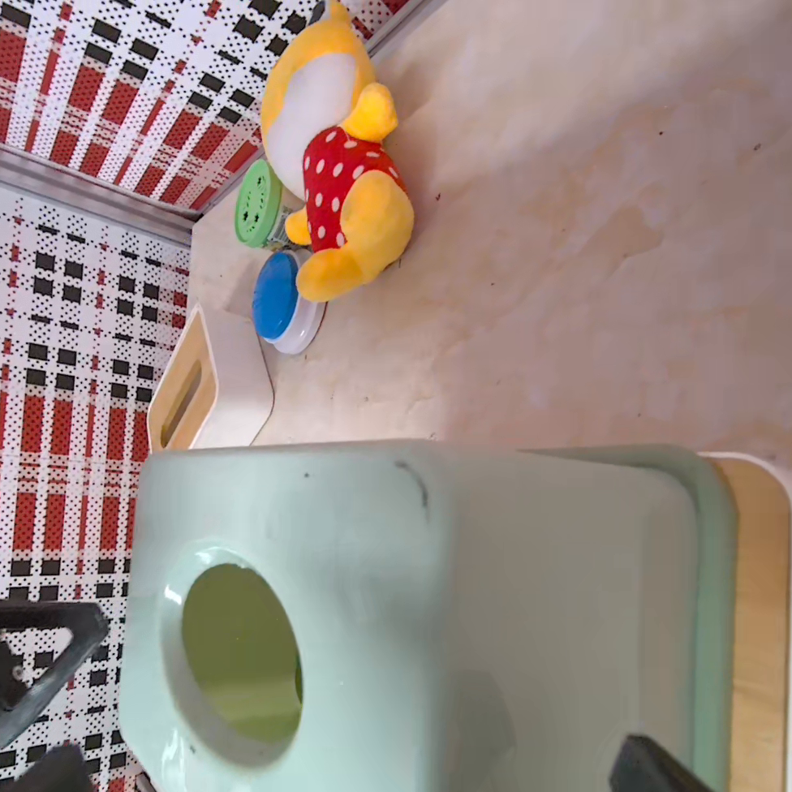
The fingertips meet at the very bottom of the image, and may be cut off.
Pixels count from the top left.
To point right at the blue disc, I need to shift 5.9 centimetres to the left and 0.4 centimetres up.
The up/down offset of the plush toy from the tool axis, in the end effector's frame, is 12.5 centimetres up.
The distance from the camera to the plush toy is 37.9 centimetres.
